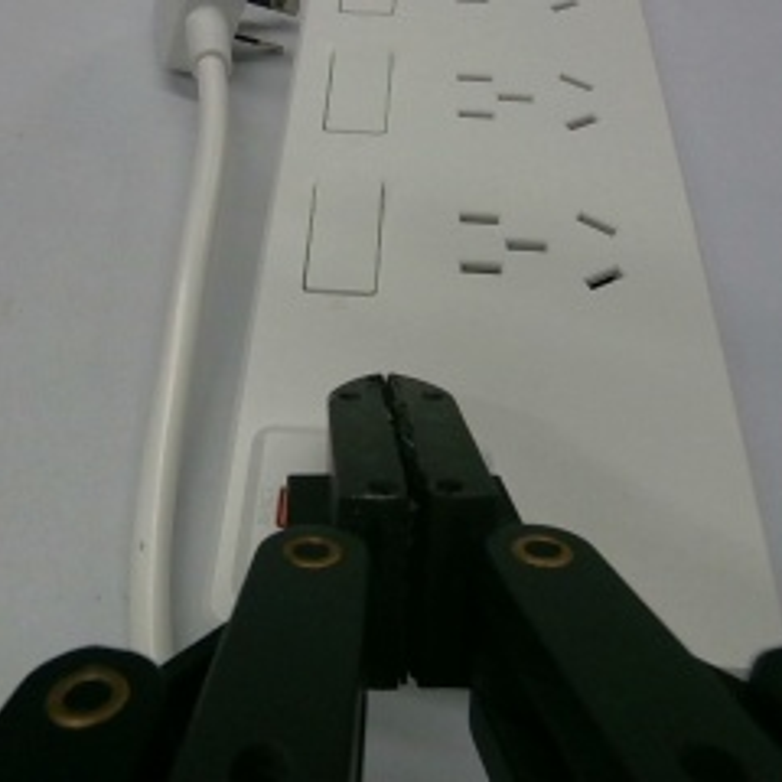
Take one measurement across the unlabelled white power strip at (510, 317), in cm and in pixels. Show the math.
Real span ≈ 8.2 cm
Edge pixels: (260, 293), (714, 337)
Span in pixels = √((714 − 260)² + (337 − 293)²) = 456 px
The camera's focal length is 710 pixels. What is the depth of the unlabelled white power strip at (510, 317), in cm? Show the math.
Distance = focal length × real span / span in pixels = 710 × 8.2 / 456 = 12.8 cm
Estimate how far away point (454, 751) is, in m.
0.10
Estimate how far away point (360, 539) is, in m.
0.07
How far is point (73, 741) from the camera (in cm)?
5.1
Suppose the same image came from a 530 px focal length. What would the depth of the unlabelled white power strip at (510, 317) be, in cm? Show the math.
Distance = focal length × real span / span in pixels = 530 × 8.2 / 456 = 9.5 cm
